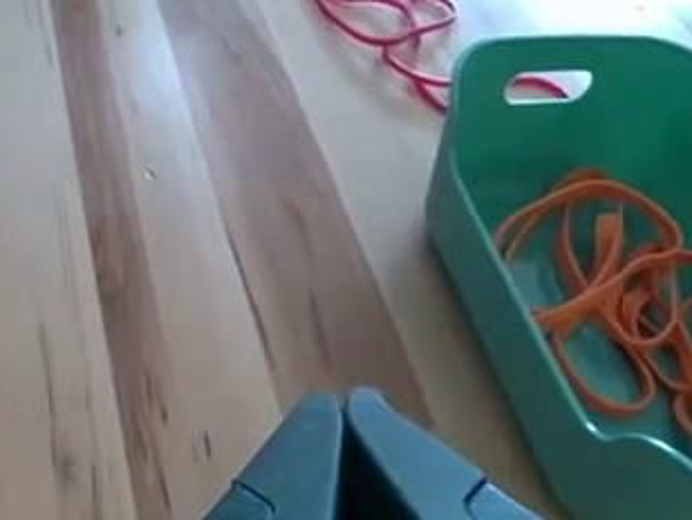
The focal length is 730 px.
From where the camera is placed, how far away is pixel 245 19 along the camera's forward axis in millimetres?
313

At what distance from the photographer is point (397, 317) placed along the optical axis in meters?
0.23

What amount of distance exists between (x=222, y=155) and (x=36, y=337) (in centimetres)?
9.5

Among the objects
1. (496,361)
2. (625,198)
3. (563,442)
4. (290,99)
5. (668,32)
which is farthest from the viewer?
(668,32)

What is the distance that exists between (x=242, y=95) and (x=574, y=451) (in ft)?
0.58

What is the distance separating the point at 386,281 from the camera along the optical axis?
0.24m

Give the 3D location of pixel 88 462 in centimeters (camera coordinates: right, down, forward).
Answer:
(-6.6, 5.2, 18.0)

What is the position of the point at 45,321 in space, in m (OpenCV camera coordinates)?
(-0.086, 0.018, 0.201)

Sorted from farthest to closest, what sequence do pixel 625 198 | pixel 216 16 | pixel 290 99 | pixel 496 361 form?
pixel 216 16 → pixel 290 99 → pixel 625 198 → pixel 496 361

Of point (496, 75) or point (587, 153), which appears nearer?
point (496, 75)

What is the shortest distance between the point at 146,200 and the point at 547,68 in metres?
0.14

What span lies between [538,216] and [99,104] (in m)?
0.16

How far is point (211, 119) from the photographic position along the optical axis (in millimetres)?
269

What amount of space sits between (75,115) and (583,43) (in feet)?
0.57

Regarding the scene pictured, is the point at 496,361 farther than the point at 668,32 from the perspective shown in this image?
No

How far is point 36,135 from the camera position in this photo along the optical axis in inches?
9.62

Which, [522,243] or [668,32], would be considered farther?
[668,32]

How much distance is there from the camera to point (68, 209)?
0.750 ft

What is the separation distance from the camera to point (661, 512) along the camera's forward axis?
6.69 inches

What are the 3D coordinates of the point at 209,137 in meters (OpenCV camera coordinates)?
(-0.050, -0.044, 0.263)

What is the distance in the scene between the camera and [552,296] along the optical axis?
0.25m

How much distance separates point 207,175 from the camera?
252 millimetres

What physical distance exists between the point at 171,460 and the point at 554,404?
100 mm
